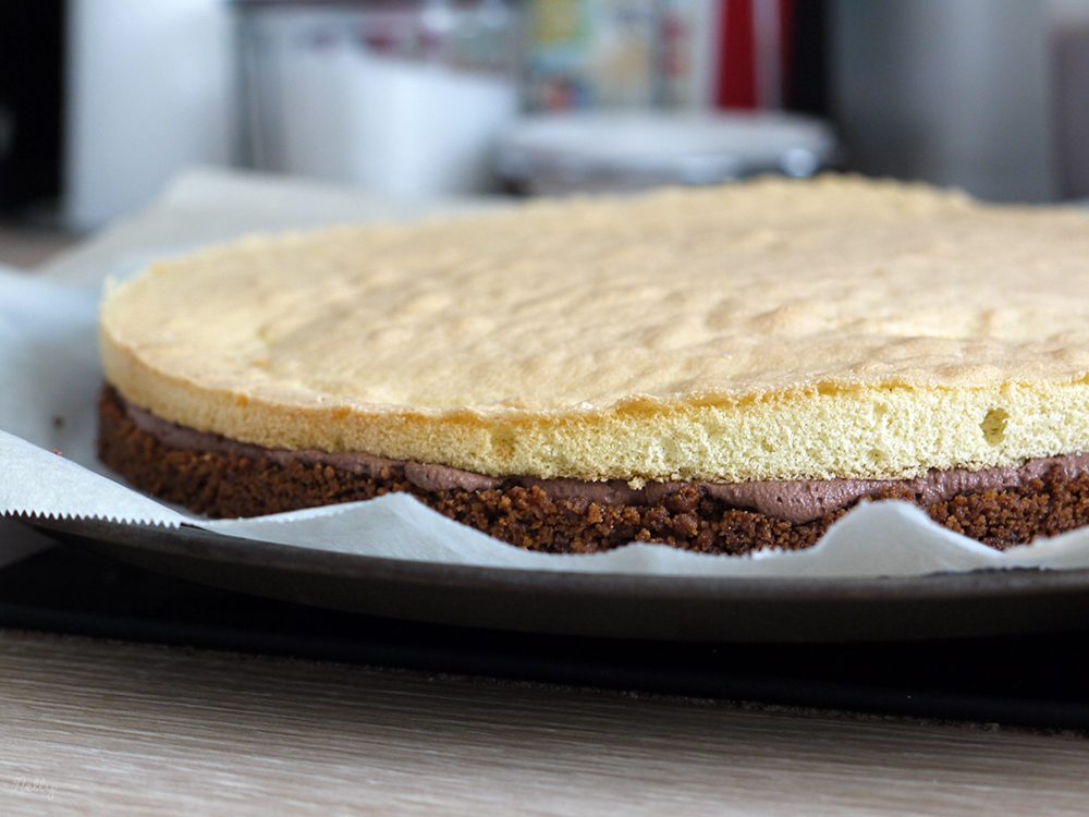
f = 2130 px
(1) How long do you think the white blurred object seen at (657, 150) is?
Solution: Maybe 17.5cm.
